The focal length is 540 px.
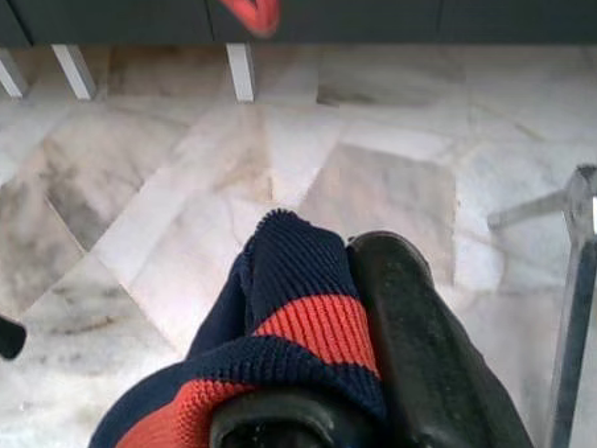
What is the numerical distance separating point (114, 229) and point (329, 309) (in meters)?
1.007

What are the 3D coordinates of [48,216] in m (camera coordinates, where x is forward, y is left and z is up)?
(1.039, 0.508, 0.016)

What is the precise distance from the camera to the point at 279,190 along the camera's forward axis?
102.6cm

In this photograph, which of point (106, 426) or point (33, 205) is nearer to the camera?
point (106, 426)

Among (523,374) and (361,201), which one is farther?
(361,201)

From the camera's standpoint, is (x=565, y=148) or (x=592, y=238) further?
(x=565, y=148)

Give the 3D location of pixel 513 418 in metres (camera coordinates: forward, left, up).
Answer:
(0.064, -0.025, -0.023)

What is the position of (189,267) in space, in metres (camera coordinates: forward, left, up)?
(0.937, 0.196, -0.078)

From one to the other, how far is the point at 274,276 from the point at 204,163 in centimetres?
104.5

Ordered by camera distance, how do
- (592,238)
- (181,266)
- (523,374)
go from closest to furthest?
(592,238)
(523,374)
(181,266)

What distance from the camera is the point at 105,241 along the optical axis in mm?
989

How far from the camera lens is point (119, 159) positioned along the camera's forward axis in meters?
1.119

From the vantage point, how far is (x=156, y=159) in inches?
43.64

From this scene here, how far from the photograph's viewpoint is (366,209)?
98.3 centimetres

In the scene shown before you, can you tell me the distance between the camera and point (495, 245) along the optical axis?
0.917m

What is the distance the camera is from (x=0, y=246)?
1004 millimetres

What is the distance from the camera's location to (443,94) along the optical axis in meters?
1.147

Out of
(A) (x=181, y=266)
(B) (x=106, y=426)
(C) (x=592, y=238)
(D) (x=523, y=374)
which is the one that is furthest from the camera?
(A) (x=181, y=266)

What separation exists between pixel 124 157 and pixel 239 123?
0.259 m

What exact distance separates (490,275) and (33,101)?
111.3cm

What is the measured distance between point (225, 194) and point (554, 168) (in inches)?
23.91

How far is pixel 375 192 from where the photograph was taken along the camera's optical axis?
1004mm

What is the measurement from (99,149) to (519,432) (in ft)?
3.901
